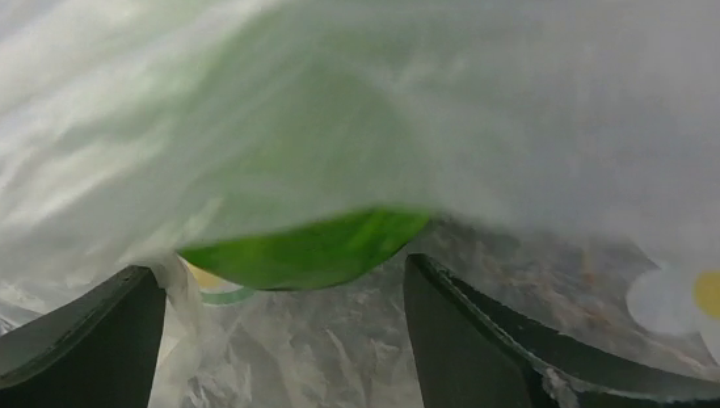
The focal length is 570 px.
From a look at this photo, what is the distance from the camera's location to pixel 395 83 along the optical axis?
160 mm

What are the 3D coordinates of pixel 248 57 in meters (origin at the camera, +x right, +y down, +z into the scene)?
(-0.033, -0.043, 0.164)

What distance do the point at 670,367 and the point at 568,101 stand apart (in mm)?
69

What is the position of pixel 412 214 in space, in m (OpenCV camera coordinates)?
(0.013, 0.003, 0.145)

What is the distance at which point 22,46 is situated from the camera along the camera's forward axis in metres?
0.17

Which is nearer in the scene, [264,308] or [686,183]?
[686,183]

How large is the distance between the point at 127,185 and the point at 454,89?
10.3 centimetres

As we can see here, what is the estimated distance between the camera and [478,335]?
9.6 centimetres

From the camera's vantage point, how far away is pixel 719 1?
141 millimetres

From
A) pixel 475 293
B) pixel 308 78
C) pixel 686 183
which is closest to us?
pixel 475 293

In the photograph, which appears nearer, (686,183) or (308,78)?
(686,183)

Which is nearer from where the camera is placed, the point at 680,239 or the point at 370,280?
the point at 680,239

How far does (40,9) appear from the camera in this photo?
0.17 metres

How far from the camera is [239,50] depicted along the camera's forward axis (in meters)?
0.17

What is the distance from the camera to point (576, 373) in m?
0.08

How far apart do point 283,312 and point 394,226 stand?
0.05 m

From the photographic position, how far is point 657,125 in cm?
14.4

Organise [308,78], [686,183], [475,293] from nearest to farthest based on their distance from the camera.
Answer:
[475,293] < [686,183] < [308,78]

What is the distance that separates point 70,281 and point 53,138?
0.157 feet

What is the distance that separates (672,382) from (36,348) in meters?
0.09

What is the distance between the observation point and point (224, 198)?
16.4 cm

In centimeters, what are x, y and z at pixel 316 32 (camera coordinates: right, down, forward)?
(-1.3, -4.9, 16.0)

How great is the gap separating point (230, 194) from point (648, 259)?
11.0cm
